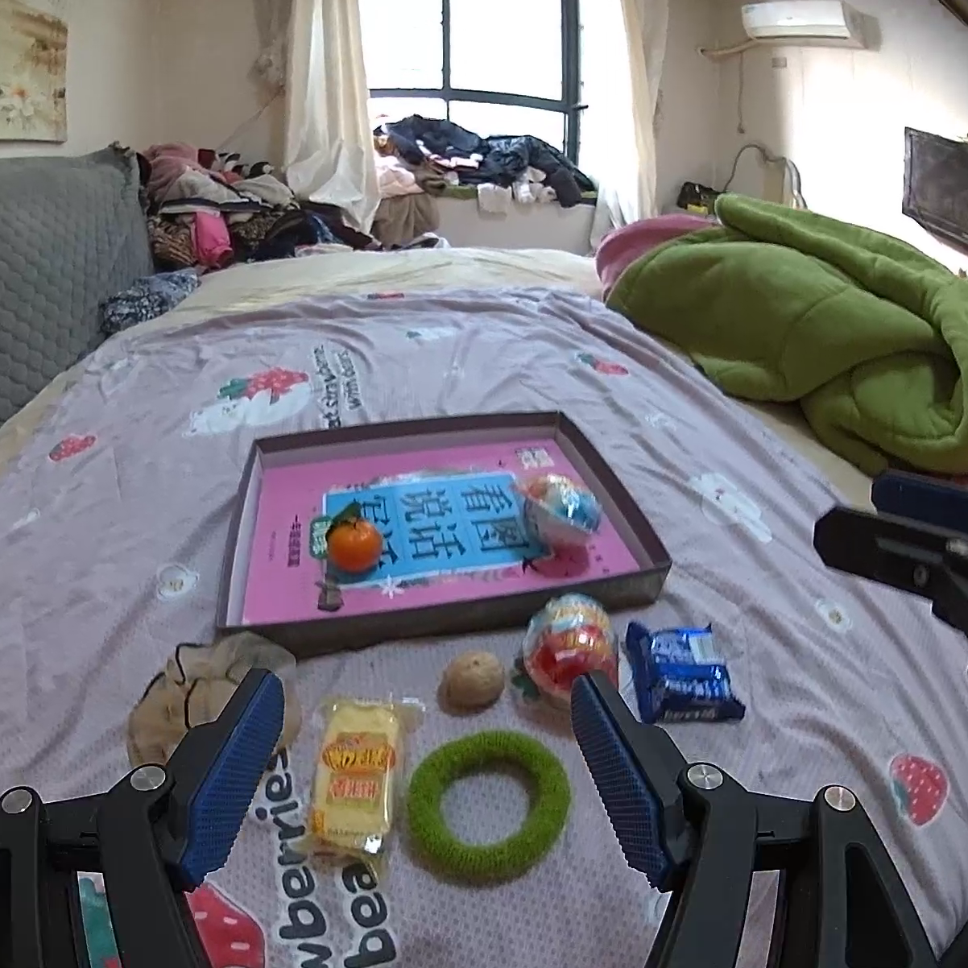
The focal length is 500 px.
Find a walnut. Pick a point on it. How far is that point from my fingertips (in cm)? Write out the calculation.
Where the fingertips would meet: at (430, 675), depth ≈ 13.1 cm
Walnut: at (474, 680), depth ≈ 25.3 cm
Forward = object depth - fingertip depth = 25.3 - 13.1 = 12.2 cm
Right of the fingertips ≈ 2.3 cm
Down from the fingertips ≈ 3.6 cm
Straight-line distance = √(forward² + right² + down²) = √(12.2² + 2.3² + 3.6²) = 12.9 cm
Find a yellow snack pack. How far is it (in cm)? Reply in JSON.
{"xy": [357, 775], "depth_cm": 21.3}
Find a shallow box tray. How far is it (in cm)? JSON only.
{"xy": [634, 594], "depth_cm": 31.9}
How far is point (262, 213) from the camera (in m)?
1.524
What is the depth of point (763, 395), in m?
0.575
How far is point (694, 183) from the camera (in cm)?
221.1
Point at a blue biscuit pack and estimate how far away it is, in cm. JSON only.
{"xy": [686, 675], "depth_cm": 24.9}
